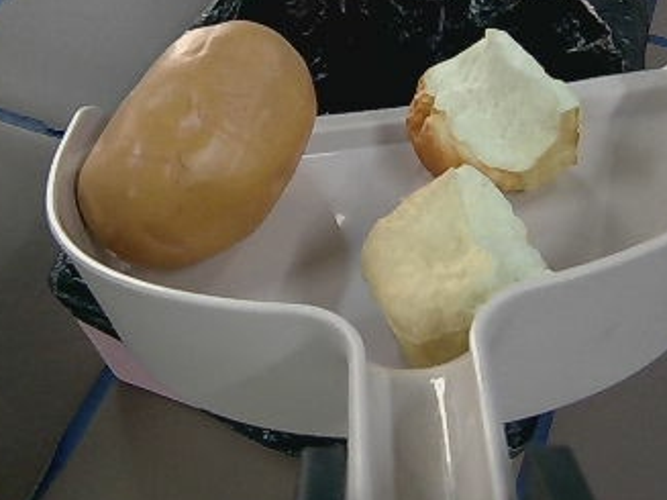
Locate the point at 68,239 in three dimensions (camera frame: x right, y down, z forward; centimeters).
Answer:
(-6.0, -0.2, 21.7)

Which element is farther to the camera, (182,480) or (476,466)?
(182,480)

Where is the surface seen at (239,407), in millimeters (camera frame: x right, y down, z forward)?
(-20, 34, 210)

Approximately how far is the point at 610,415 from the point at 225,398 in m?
0.369

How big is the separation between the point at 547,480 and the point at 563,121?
13.4 centimetres

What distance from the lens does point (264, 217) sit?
0.261 m

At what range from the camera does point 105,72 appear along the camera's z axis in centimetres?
68.4

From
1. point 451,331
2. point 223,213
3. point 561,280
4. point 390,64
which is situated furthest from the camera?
point 390,64

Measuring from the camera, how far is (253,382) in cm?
20.1

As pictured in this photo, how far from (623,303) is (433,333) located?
4.4cm

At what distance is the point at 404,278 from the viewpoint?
0.230 meters

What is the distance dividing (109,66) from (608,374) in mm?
550

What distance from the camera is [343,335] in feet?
0.579

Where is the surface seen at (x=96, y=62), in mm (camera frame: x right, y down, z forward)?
(-173, -137, 689)

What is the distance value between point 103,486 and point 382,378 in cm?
37.8

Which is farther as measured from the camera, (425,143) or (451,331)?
(425,143)

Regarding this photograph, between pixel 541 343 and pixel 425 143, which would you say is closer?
pixel 541 343

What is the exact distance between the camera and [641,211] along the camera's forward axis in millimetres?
252

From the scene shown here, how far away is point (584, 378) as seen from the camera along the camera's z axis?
208 mm

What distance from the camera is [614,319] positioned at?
0.199 meters

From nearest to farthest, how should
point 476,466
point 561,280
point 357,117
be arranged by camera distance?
point 476,466 < point 561,280 < point 357,117

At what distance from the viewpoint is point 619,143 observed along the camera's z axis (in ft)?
0.872

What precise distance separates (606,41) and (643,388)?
0.199m
